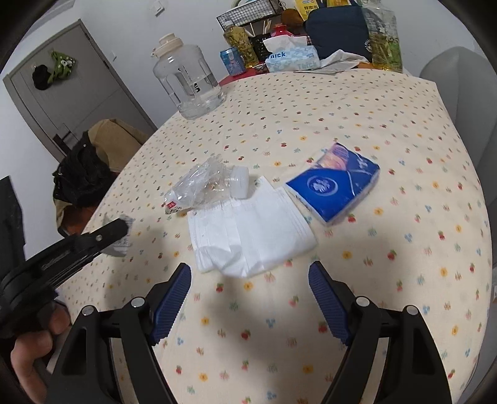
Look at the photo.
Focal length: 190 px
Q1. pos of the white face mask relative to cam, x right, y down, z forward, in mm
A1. (-1, 18, 163)

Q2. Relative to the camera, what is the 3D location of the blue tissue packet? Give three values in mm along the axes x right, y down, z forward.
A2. (69, -23, 141)

